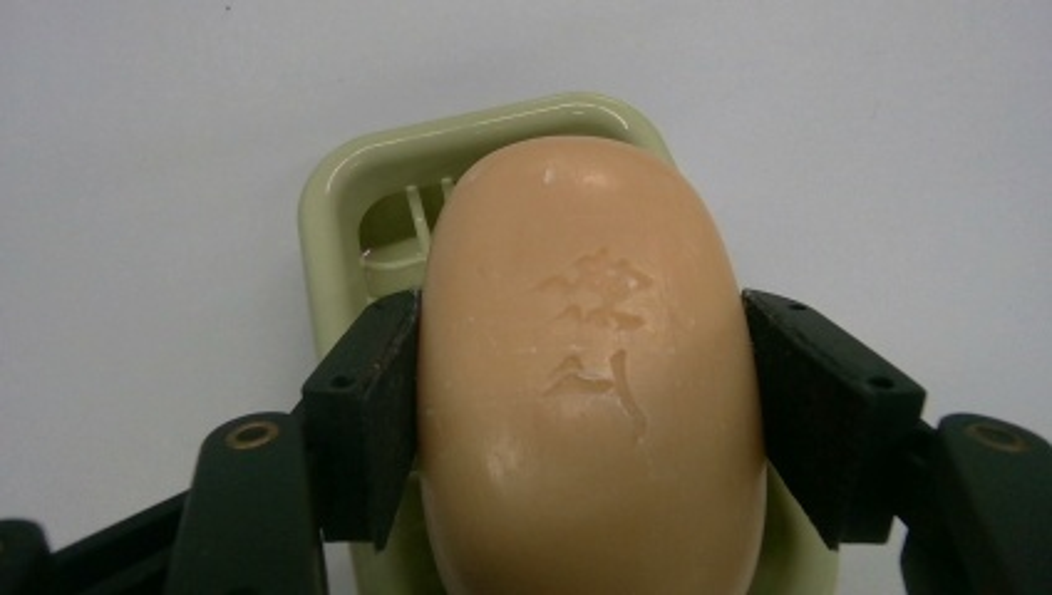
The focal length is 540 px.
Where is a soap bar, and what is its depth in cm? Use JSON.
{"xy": [594, 479], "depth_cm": 7.0}
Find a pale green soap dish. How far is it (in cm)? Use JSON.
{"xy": [378, 189], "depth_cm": 12.5}
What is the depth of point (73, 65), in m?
0.163
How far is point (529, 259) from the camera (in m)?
0.082
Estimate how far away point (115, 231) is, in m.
0.144
